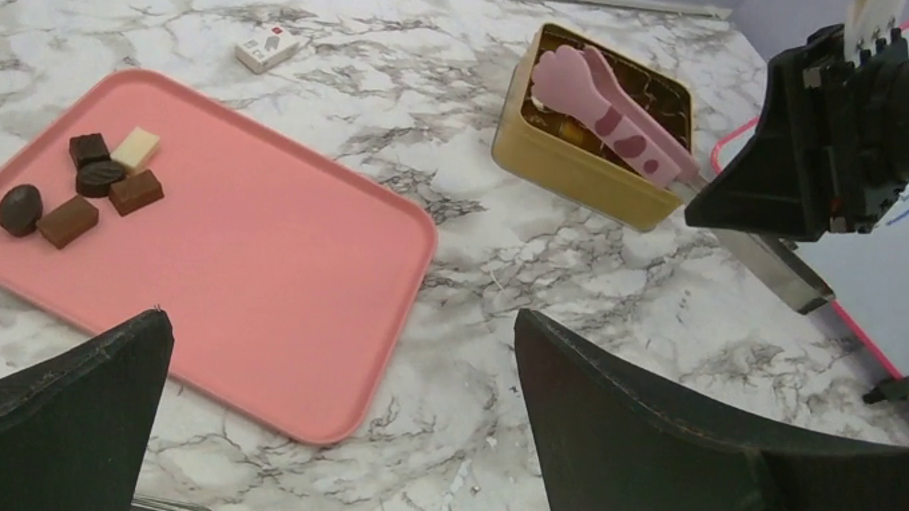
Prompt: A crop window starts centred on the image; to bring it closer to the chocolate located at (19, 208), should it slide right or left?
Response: left

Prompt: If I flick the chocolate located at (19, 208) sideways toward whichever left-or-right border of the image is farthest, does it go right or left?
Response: right

